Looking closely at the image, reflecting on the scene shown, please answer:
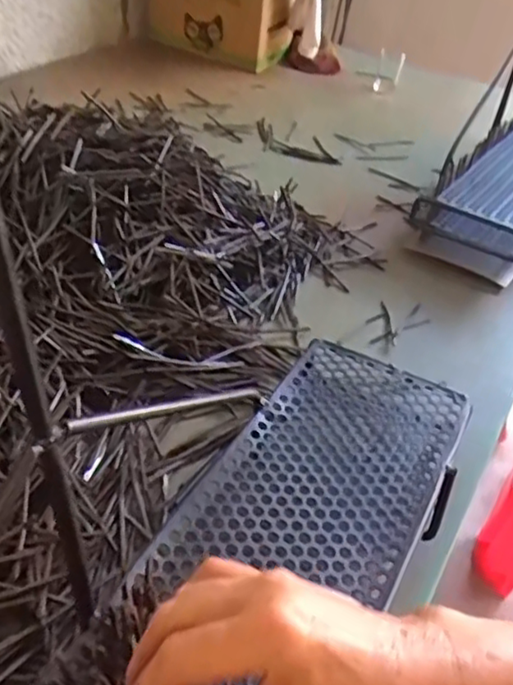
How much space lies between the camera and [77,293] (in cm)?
68.7

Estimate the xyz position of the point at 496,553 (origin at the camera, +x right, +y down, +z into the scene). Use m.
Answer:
(0.451, 0.398, 1.229)

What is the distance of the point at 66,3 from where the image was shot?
1318 mm

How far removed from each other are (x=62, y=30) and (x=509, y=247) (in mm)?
1037

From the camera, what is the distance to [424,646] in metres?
0.270

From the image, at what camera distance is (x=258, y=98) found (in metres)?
1.303

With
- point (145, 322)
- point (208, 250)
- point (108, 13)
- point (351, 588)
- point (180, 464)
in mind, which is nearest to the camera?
point (351, 588)

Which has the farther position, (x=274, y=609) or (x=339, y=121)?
(x=339, y=121)

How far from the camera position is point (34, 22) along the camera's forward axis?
1.304 m

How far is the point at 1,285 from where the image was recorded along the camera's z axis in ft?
0.765

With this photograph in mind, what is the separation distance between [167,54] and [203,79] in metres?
0.177

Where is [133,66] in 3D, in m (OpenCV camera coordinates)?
(-0.299, -0.671, 1.588)

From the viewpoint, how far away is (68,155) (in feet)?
2.489

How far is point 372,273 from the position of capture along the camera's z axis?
85.2cm

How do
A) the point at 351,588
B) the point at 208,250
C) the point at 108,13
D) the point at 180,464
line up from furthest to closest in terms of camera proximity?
the point at 108,13, the point at 208,250, the point at 180,464, the point at 351,588

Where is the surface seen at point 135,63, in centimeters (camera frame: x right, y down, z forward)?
(-29.2, -67.5, 158.2)

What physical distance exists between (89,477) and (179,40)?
128.4 centimetres

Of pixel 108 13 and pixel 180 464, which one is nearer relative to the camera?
pixel 180 464

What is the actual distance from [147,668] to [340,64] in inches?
60.70

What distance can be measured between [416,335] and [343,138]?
1.880 feet

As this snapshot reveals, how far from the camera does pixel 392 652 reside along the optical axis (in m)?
0.261

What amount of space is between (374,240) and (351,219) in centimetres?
7.6

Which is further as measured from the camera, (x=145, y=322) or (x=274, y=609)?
(x=145, y=322)
